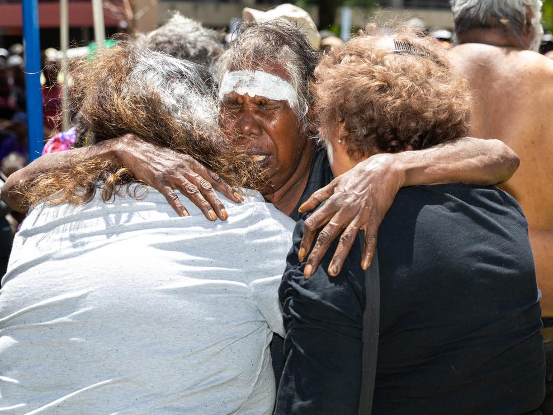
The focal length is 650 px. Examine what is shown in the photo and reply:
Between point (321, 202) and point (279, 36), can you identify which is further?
point (279, 36)

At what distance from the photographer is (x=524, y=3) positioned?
2.65 meters

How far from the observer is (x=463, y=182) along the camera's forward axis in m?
1.47

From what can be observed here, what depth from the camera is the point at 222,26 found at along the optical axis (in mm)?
23893

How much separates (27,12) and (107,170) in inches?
81.9

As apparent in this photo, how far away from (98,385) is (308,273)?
50cm

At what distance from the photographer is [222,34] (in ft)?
11.9

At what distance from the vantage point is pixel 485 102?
8.36 feet

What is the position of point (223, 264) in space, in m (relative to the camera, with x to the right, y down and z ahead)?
(-0.12, 0.13, 1.44)

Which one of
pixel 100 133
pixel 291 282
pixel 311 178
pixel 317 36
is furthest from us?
pixel 317 36

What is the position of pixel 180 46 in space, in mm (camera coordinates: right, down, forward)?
(-472, -792, 3203)

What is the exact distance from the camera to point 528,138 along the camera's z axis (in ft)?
8.10

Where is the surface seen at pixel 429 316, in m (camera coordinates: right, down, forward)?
(0.30, 0.22, 1.30)

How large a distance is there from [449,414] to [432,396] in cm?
6

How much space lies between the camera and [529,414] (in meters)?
1.45

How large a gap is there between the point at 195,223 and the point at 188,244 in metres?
0.06

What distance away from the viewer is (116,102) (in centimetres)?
166

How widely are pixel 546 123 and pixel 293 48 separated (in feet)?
3.39

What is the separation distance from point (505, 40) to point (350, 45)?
1.27 metres

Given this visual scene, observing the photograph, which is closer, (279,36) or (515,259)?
(515,259)

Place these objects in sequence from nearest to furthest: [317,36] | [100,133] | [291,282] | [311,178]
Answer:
[291,282], [100,133], [311,178], [317,36]

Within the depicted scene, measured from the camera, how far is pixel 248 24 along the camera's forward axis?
89.0 inches

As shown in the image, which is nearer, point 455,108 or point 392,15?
point 455,108
